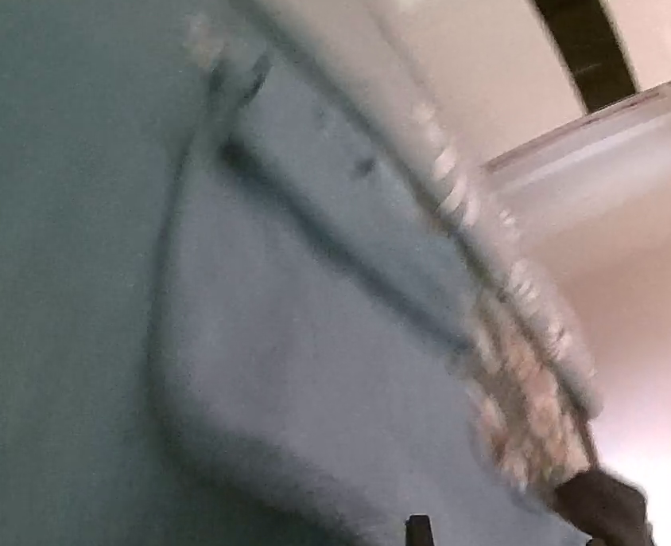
Seen from the camera, which is farther off, pixel column 608, row 446 or pixel column 593, row 274?
1) pixel column 608, row 446
2) pixel column 593, row 274
Answer:
2)
What depth does the camera see pixel column 648, row 394 at?
1) 198.4 centimetres
2) 19.7 centimetres
3) 91.9 centimetres
4) 42.6 centimetres
Answer:
1)
What's the range from the camera to pixel column 112, row 360?
1) 8.7 centimetres
2) 18.0 centimetres
3) 4.2 centimetres
Answer:
2)
Find the distance between pixel column 123, row 509 and the camera.
1) 14.5 centimetres
2) 21.7 centimetres
Answer:
1)
Which is at a greater distance from the camera, pixel column 502, row 262 or pixel column 12, row 362?
1) pixel column 12, row 362
2) pixel column 502, row 262
Answer:
2)
